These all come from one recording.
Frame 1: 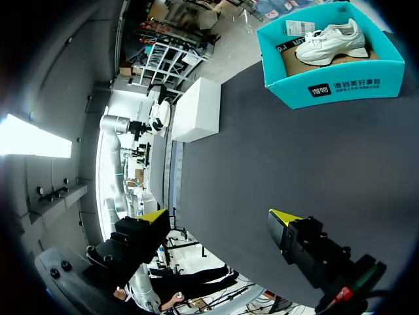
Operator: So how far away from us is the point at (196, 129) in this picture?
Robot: The depth is 0.644 meters.
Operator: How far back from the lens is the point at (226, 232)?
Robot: Maybe 0.592 meters.
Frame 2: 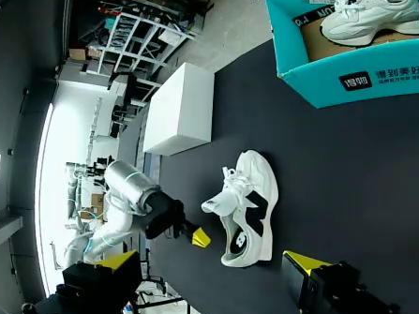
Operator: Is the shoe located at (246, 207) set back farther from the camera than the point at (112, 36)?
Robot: No.
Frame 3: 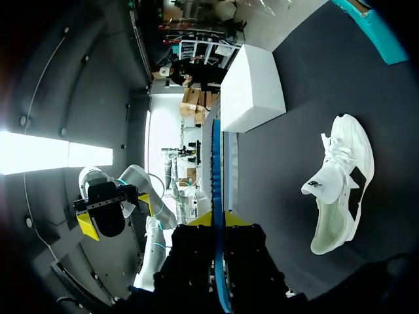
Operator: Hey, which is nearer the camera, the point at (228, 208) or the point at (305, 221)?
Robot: The closer one is the point at (305, 221).
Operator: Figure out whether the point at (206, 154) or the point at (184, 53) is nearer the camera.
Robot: The point at (206, 154) is closest.
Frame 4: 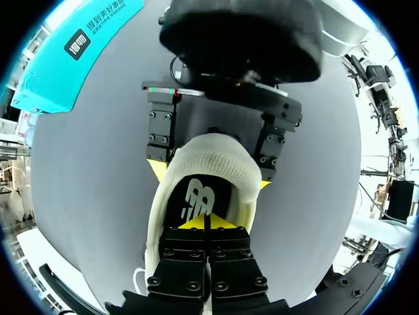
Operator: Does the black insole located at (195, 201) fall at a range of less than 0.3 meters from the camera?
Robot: Yes.
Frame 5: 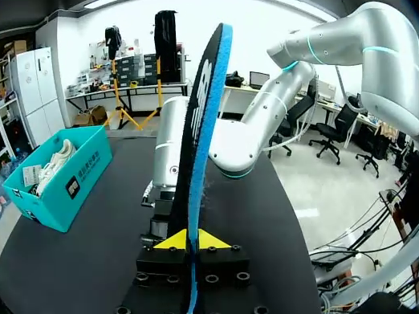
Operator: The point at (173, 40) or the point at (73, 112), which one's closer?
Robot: The point at (173, 40) is closest.
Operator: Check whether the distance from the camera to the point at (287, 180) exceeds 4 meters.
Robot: No.
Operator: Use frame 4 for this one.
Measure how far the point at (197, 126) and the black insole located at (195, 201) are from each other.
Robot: 0.094 meters
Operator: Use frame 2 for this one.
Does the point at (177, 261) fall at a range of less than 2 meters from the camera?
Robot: Yes.
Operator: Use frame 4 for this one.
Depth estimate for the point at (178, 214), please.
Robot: About 0.125 meters from the camera.
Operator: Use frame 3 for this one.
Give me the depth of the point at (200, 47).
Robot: Its depth is about 2.836 meters.
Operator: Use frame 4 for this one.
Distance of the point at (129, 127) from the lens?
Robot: I'd say 0.168 meters.
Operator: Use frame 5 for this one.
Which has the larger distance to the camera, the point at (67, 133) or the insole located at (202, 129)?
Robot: Looks like the point at (67, 133).
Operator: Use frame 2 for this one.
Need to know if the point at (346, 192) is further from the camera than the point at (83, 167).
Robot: No.
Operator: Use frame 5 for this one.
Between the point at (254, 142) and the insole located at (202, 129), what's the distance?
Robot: That's roughly 0.254 meters.
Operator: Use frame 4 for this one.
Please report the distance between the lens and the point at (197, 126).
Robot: Somewhere near 0.173 meters.
